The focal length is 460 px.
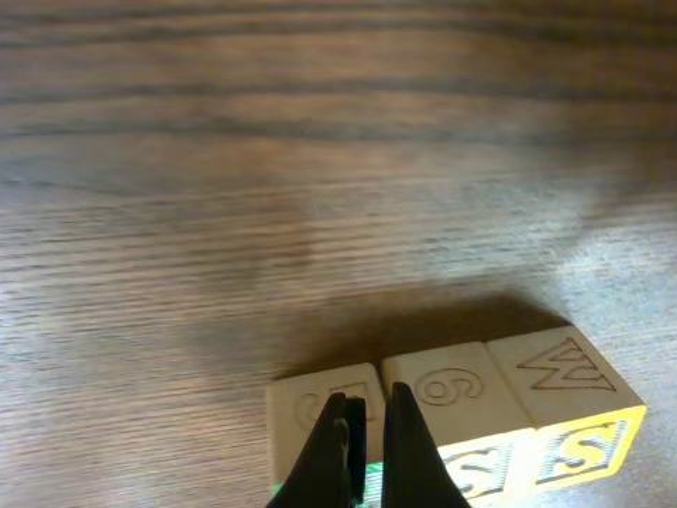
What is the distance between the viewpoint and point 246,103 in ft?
0.289

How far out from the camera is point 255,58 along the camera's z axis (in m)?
0.085

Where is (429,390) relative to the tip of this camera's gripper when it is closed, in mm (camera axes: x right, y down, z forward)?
(21, 1, 22)

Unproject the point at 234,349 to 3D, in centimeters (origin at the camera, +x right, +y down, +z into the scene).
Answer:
(-2.7, 2.5, 11.9)

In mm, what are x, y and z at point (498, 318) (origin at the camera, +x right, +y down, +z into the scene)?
(46, 18, 128)

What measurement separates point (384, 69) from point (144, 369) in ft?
0.301

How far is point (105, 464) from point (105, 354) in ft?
0.142

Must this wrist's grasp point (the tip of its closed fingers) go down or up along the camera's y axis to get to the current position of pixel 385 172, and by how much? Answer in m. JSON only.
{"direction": "up", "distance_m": 0.052}

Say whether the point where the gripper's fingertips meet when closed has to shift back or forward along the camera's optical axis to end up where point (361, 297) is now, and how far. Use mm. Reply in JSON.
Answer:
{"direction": "forward", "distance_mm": 21}

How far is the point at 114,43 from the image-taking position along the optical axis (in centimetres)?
8.0

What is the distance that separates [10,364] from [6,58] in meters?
0.071

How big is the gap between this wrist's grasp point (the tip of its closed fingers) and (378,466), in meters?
0.018

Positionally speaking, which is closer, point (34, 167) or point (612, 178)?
point (34, 167)

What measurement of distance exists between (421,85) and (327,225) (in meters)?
0.036

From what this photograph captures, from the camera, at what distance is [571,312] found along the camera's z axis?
132 millimetres

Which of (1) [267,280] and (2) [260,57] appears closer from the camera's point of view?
(2) [260,57]

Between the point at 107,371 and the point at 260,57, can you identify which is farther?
the point at 107,371

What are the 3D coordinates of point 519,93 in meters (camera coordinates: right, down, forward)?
(0.038, -0.034, 0.095)

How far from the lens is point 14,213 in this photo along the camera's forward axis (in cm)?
9.2

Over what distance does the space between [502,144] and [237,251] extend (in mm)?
64

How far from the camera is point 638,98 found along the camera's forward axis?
99 millimetres

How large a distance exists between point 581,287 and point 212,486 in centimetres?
12.9

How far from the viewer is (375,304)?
118 mm

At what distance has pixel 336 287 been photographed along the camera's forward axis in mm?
114

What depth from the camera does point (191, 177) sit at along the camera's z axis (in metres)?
0.094
